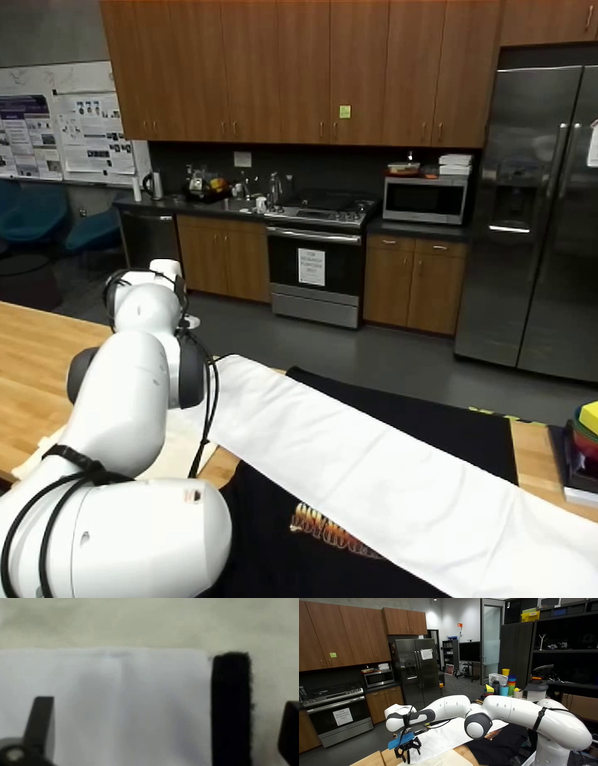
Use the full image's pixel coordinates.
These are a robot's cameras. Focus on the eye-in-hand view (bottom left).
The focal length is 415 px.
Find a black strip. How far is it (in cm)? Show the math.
Pixel: (232, 730)
Edge pixels: (211, 730), (250, 730)
Span in the image = 250 - 211 = 39 px
Physical span ≈ 1.5 cm
Depth = focal length * physical span / span in the image = 415 * 1.5 / 39 = 16.0 cm
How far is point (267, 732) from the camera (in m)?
0.17
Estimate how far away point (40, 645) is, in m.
0.19
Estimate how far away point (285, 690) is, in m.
0.17
